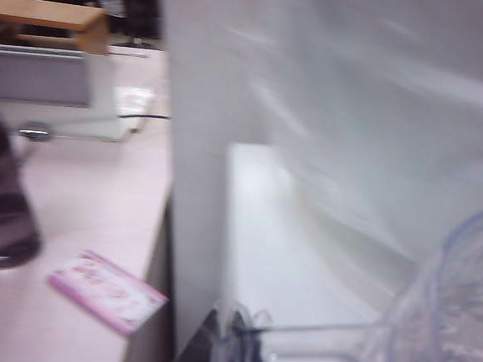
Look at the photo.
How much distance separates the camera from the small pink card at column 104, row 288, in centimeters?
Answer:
44.8 cm.
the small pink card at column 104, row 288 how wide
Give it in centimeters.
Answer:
6.3 cm.
